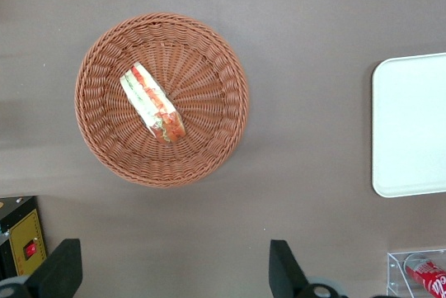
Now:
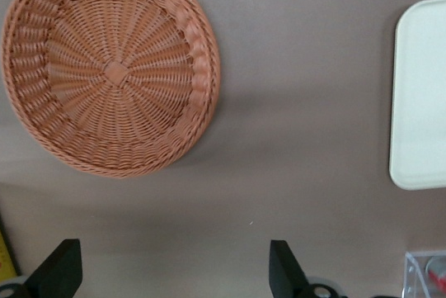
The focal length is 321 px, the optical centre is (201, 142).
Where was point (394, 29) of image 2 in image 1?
[371, 77]
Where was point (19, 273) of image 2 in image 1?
hidden
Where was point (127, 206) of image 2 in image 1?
[160, 216]
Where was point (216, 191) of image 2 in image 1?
[236, 201]
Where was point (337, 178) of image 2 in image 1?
[333, 190]
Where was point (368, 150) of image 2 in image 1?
[356, 167]
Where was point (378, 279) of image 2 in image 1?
[367, 277]
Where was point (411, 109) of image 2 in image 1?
[386, 135]
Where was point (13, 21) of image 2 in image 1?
[90, 60]
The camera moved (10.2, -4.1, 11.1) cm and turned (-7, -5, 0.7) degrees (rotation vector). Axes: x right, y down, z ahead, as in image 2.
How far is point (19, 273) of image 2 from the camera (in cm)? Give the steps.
In image 1: hidden, so can't triangulate
Estimated depth ≈ 61.1 cm
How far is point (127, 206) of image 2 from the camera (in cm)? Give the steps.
In image 1: (160, 216)
Lens distortion: small
With the camera's turn undone = (160, 216) rotated by (7, 5, -0.7) degrees = (189, 176)
Disparity in x = 189 − 127 = 62 px
Pixels from centre = 189 − 201 = -12 px
Depth = (focal length × move right − pixels from centre × move ahead) ÷ disparity = (321 × 10.2 − (-12) × 11.1) ÷ 62 = (3274.2 − (-133.2)) ÷ 62 = 3407.4 ÷ 62 = 55.0 cm
